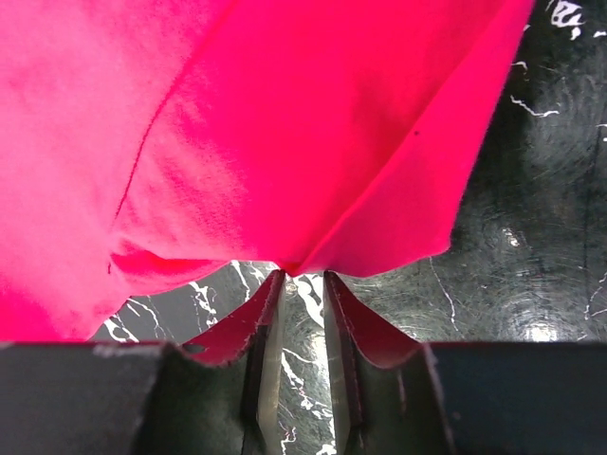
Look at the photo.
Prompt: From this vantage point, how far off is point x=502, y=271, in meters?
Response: 0.136 m.

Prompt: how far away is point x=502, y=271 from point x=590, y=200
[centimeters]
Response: 3.6 cm.

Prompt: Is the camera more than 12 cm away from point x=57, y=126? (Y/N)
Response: Y.

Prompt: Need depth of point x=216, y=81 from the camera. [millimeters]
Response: 115 mm.

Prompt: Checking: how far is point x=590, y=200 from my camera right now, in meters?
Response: 0.114 m.

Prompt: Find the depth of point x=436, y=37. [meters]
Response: 0.102 m.

